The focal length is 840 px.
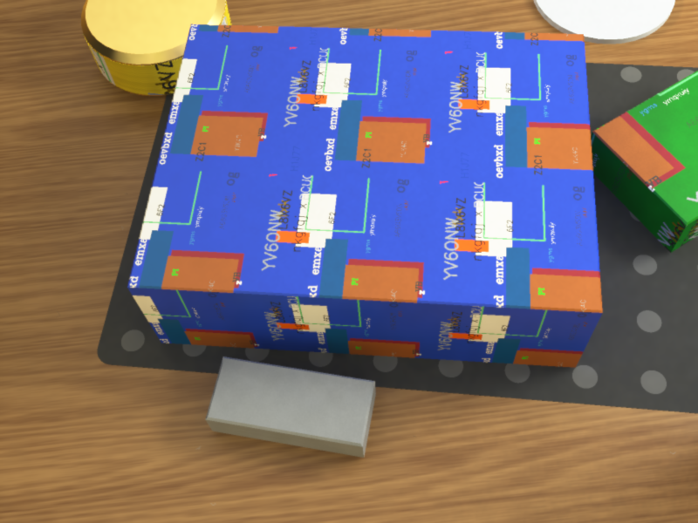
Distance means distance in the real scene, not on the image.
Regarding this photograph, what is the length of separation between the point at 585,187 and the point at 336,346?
5.41 inches

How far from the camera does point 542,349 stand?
384 mm

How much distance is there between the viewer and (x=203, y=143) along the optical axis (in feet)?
1.31

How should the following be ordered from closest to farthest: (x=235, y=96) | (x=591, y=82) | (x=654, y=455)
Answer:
(x=654, y=455)
(x=235, y=96)
(x=591, y=82)

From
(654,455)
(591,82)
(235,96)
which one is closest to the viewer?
(654,455)

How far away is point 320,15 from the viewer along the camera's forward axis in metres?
0.52

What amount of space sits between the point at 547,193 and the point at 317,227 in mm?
105

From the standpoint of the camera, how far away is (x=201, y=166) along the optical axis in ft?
1.29

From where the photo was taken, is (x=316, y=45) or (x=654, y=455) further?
(x=316, y=45)

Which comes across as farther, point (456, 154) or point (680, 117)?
point (680, 117)

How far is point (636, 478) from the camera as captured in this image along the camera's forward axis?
37.3 centimetres

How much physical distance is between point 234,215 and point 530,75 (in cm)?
16.1

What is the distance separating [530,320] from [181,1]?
0.28m

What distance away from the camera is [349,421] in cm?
37.3

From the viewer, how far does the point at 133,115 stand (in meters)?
0.49

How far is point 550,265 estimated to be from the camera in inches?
14.09

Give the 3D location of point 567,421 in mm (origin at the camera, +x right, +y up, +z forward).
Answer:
(101, -74, 388)

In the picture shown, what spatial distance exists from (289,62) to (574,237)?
0.549ft

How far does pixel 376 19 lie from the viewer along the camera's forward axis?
518 mm

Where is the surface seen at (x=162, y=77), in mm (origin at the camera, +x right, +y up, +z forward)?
(-107, 106, 478)

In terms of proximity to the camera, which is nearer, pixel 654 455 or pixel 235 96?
pixel 654 455

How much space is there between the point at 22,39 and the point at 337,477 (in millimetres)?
343

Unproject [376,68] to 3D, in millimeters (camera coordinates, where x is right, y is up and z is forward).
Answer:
(14, 97, 417)
